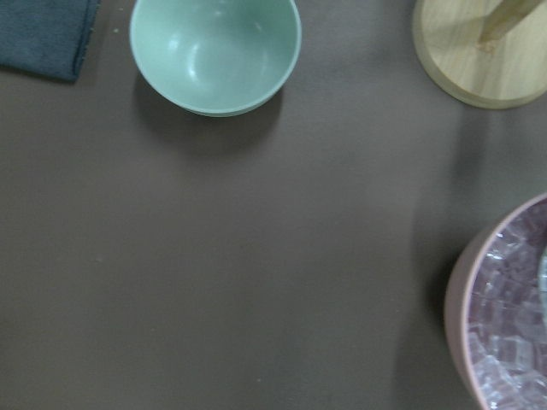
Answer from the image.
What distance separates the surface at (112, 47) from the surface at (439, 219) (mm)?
341 mm
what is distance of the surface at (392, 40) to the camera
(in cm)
37.6 cm
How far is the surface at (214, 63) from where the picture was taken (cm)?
36.2 cm
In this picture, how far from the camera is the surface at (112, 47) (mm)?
368 mm
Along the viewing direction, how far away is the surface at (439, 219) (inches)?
14.1 in
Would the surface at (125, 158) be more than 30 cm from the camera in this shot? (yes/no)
yes
